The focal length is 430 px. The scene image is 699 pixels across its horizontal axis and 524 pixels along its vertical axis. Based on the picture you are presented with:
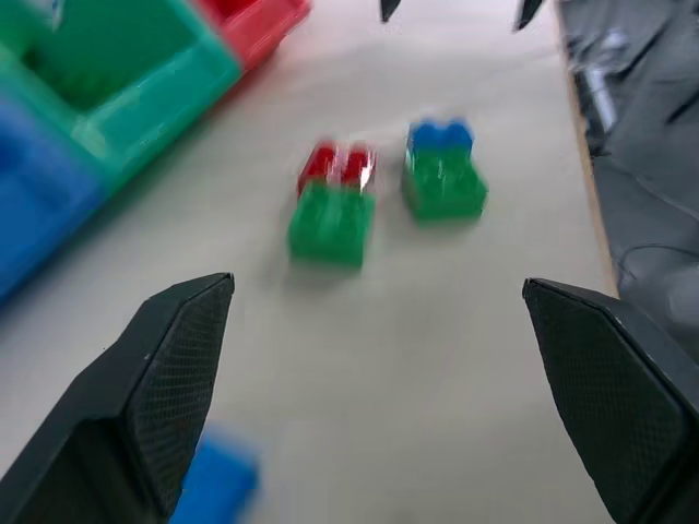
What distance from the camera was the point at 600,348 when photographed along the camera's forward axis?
2.87 inches

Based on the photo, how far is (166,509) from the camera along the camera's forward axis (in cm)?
6.6

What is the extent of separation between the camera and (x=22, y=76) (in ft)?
0.539

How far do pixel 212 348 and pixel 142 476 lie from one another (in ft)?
0.097

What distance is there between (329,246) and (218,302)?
0.093m

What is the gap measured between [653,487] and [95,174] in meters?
0.202

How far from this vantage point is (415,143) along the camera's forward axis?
0.231 m

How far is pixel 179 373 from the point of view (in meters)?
0.070

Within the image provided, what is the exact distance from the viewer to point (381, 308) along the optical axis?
0.571 ft

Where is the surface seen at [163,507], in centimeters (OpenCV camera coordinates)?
(-2.8, 3.7, 6.5)

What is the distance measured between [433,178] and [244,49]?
0.154 meters

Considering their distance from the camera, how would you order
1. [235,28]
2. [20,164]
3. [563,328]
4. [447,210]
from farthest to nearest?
[235,28] → [447,210] → [20,164] → [563,328]

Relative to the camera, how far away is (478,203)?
0.668 feet

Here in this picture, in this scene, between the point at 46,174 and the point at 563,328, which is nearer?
the point at 563,328

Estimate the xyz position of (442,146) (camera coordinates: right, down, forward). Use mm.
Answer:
(50, -62, 228)

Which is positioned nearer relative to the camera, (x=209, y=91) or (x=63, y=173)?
(x=63, y=173)

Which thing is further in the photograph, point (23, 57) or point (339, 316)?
point (23, 57)

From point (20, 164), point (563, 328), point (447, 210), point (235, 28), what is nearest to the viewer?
point (563, 328)

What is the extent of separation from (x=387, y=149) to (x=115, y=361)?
213mm

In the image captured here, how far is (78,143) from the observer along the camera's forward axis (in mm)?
175

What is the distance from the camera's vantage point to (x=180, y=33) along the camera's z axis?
0.823ft

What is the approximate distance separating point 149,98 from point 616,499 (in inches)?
9.11

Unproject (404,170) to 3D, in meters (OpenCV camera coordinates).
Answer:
(0.028, -0.047, 0.219)
